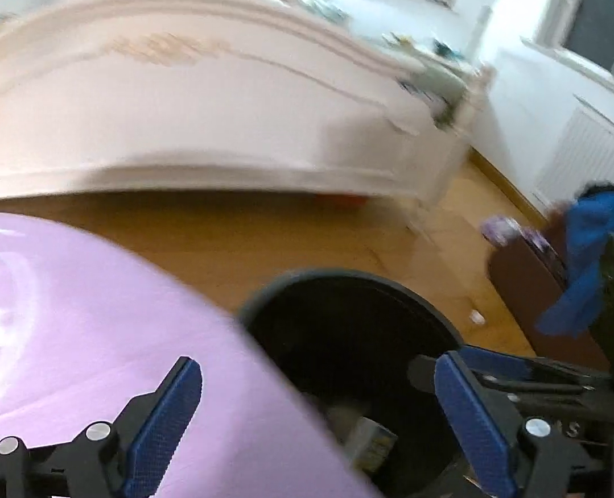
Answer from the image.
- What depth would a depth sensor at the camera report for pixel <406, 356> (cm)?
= 44.6
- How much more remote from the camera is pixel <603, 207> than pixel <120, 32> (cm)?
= 9.7
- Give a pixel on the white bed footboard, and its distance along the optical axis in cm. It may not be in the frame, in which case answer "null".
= <155, 104>, 78.8 cm
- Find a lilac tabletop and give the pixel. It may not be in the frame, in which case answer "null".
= <41, 372>
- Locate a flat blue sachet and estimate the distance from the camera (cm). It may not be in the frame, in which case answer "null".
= null
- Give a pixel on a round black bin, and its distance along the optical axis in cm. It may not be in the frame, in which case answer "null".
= <354, 281>, 42.1 cm
